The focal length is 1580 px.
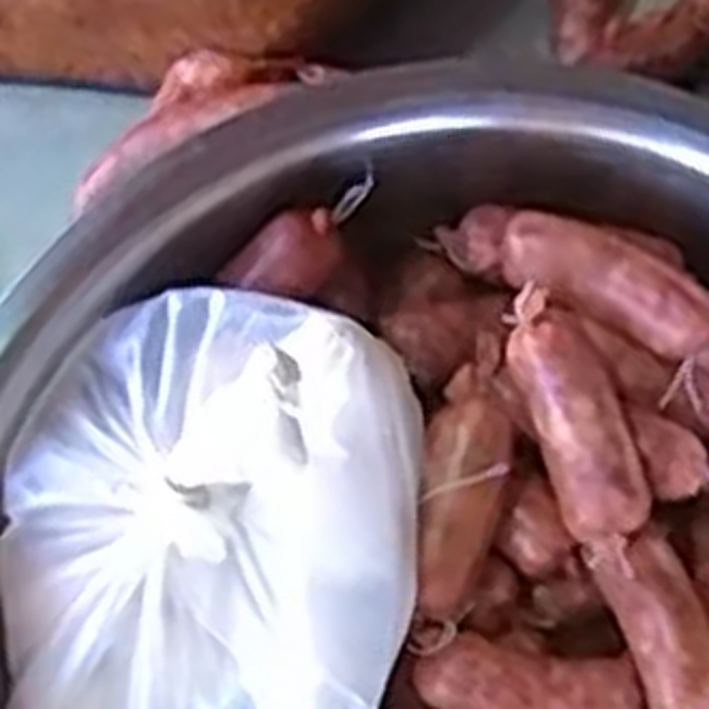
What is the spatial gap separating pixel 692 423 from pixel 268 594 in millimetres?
171

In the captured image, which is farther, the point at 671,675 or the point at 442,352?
the point at 442,352

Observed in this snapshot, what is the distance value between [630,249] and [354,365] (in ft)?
0.358

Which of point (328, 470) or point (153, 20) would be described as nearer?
point (328, 470)

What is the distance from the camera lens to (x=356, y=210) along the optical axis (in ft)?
1.878

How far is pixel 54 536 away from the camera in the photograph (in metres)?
0.526

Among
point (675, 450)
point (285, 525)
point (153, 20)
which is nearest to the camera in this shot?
point (285, 525)

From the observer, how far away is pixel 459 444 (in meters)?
0.531

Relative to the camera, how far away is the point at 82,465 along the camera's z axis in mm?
530

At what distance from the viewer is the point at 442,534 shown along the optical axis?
531 millimetres

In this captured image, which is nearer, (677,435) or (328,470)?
(328,470)

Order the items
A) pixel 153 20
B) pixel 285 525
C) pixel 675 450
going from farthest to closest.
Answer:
pixel 153 20
pixel 675 450
pixel 285 525

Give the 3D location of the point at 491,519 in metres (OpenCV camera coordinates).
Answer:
(0.047, 0.056, 0.534)

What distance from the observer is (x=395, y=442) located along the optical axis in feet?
1.681

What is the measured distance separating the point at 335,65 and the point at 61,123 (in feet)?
0.419

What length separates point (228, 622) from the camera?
505 mm

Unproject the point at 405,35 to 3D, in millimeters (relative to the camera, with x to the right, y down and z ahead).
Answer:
(22, -134, 682)

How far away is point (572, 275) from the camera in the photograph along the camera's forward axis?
55.0 centimetres

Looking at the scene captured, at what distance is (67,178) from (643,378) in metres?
0.274

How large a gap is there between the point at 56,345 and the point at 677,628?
23.3 centimetres

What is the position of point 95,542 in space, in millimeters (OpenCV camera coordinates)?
(-85, 62, 519)

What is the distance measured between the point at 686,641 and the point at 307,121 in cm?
22.0

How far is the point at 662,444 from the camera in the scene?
0.546 m
